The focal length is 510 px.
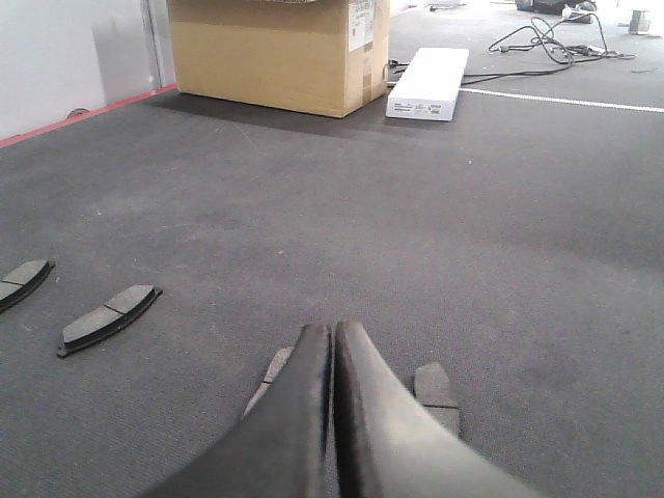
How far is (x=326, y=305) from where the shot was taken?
528mm

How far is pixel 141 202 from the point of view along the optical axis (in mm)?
741

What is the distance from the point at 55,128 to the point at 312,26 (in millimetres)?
555

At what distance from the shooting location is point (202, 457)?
7.4cm

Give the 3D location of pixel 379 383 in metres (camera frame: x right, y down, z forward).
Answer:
(0.009, 0.028, 0.095)

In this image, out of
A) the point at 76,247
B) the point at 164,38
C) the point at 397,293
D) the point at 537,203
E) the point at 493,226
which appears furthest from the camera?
the point at 164,38

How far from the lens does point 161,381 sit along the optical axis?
1.441 ft

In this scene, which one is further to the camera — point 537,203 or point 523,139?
point 523,139

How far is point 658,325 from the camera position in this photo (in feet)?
1.65

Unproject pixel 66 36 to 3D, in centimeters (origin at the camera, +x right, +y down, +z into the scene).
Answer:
(-55.1, -41.2, 108.4)

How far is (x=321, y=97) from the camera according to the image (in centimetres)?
109.1

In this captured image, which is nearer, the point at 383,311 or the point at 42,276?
the point at 383,311

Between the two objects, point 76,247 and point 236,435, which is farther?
point 76,247

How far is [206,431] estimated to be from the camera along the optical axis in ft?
1.29

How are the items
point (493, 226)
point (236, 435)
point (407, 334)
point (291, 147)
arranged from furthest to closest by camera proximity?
point (291, 147) → point (493, 226) → point (407, 334) → point (236, 435)

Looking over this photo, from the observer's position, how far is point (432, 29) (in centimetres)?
222.3

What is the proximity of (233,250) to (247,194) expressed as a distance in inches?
6.35

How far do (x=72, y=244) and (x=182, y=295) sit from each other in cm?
19.5

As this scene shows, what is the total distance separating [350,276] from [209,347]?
6.95 inches

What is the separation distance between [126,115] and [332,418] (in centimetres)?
114.2

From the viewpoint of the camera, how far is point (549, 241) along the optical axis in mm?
644

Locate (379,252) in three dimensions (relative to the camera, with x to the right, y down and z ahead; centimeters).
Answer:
(6.0, 2.4, 61.9)

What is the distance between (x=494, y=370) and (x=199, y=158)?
633mm
